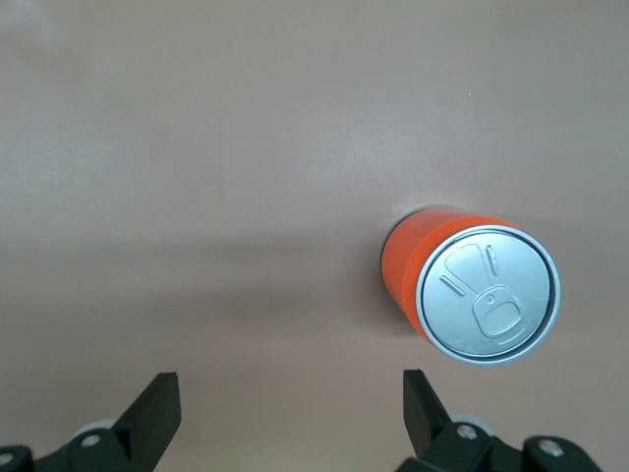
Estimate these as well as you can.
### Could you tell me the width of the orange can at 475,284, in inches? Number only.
6.4

